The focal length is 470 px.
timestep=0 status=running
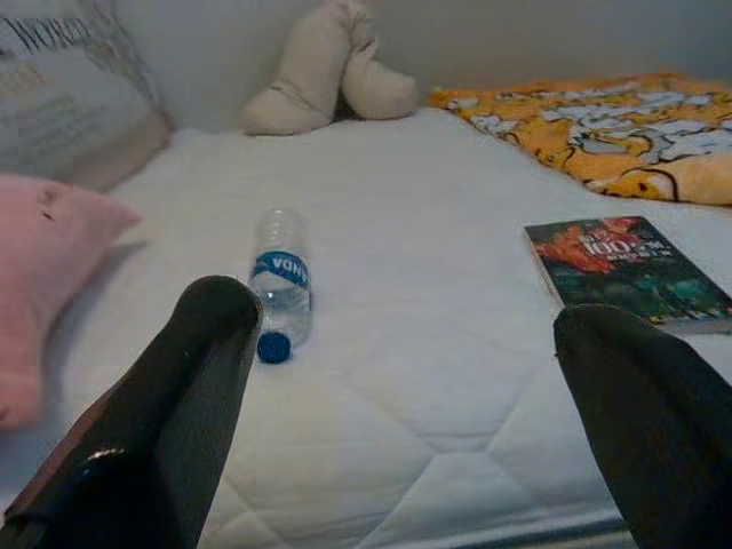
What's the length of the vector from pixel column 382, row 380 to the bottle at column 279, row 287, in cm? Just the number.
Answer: 13.9
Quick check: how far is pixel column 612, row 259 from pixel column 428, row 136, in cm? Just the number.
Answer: 64.5
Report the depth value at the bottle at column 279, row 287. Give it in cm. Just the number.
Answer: 45.1
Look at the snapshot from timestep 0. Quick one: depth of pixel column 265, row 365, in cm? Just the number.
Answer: 40.4
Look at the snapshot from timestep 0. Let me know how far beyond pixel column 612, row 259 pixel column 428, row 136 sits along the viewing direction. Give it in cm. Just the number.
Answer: 56.0
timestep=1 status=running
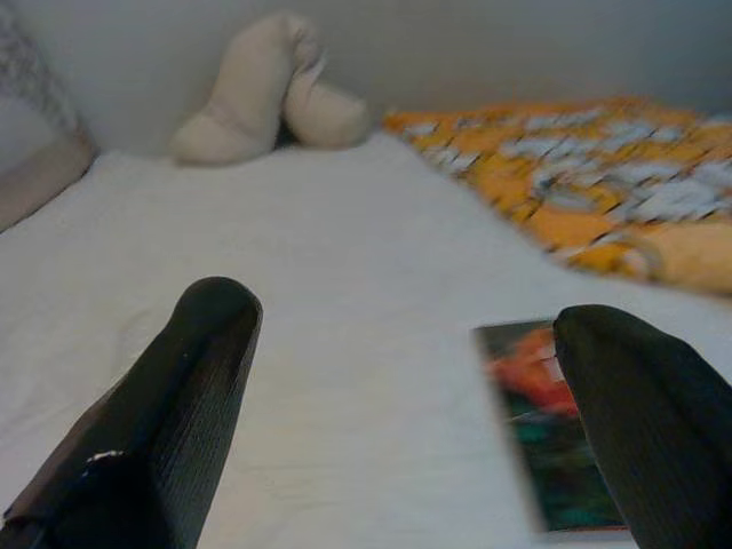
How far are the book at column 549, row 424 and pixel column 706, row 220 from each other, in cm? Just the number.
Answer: 45.0
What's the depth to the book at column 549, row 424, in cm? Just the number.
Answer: 34.8
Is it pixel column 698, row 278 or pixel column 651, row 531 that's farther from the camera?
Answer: pixel column 698, row 278
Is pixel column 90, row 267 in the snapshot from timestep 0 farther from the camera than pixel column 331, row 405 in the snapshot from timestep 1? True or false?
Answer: True
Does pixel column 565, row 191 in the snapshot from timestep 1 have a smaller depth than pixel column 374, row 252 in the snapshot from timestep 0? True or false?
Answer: False
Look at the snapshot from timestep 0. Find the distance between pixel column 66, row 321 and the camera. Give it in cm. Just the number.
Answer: 49.1
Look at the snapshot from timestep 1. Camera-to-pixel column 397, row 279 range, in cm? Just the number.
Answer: 56.3
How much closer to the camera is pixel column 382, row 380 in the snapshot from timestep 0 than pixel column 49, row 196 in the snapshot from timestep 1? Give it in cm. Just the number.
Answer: 56.1
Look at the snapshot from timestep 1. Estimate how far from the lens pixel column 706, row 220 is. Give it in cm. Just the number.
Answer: 61.4
